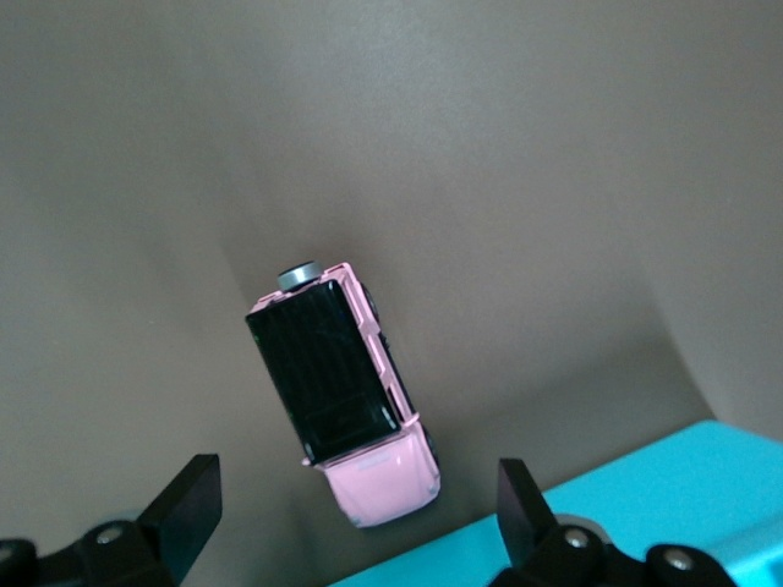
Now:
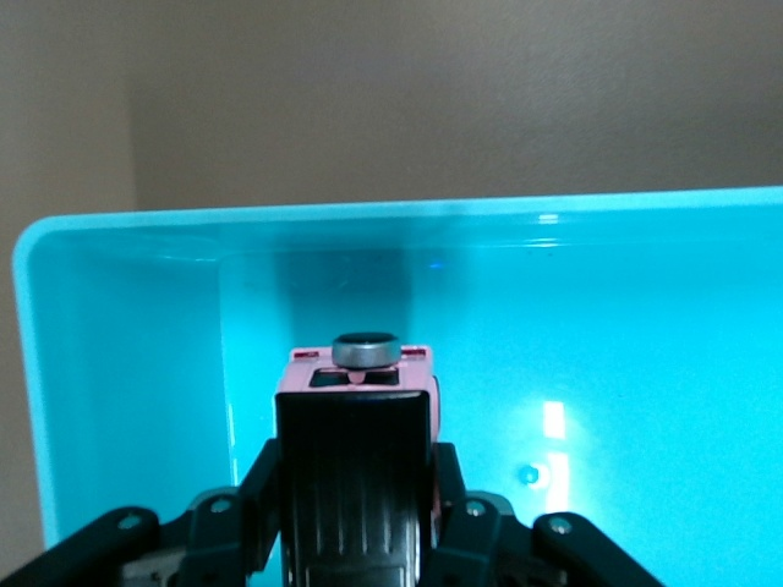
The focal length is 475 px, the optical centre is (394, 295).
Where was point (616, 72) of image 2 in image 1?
[472, 380]
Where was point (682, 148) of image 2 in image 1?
[548, 414]
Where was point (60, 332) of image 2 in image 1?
out of view
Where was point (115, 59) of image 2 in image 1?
[69, 524]
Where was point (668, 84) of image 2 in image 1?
[515, 373]
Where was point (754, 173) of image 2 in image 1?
[609, 409]
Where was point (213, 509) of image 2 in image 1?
on the gripper
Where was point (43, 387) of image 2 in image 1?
out of view
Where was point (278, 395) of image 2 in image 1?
moved
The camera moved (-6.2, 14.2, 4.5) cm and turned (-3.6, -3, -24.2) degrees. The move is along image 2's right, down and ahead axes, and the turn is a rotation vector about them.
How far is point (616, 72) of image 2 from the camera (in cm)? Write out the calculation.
In image 1: (472, 380)
Lens distortion: small
Without the rotation = (472, 380) rotated by (3.6, 3, 24.2) degrees = (460, 380)
Shift in y = 380 - 72 = 308 px
Pixels from centre = 380 - 295 = 85 px
Depth = (focal length * move down - pixels from centre * move ahead) / shift = (475 * 14.2 - 85 * 4.5) / 308 = (6745 - 382.5) / 308 = 6362.5 / 308 = 20.7 cm
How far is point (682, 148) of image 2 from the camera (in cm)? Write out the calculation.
In image 1: (548, 414)
Lens distortion: small
Without the rotation = (548, 414) rotated by (3.6, 3, 24.2) degrees = (516, 442)
Shift in y = 442 - 148 = 294 px
Pixels from centre = 442 - 295 = 147 px
Depth = (focal length * move down - pixels from centre * move ahead) / shift = (475 * 14.2 - 147 * 4.5) / 294 = (6745 - 661.5) / 294 = 6083.5 / 294 = 20.7 cm
